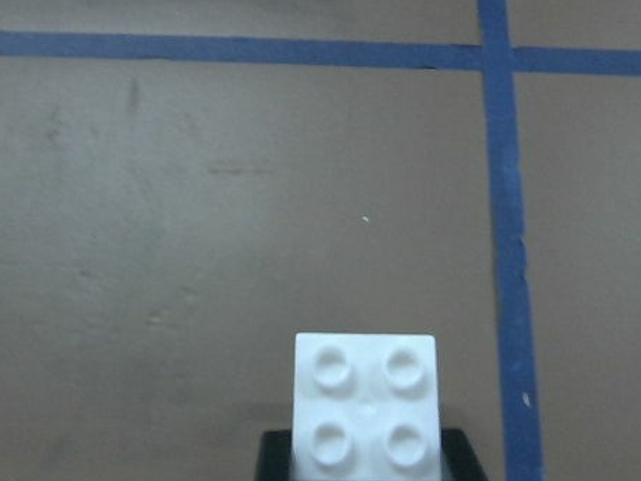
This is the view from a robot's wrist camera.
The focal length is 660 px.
[INFO] the spot at pixel (x=585, y=186) camera depth: 20.2 centimeters
[INFO] the spot at pixel (x=164, y=347) distance from viewpoint: 18.7 centimeters
[INFO] the spot at pixel (x=585, y=186)–the spot at pixel (x=135, y=375) distance: 14.5 centimeters
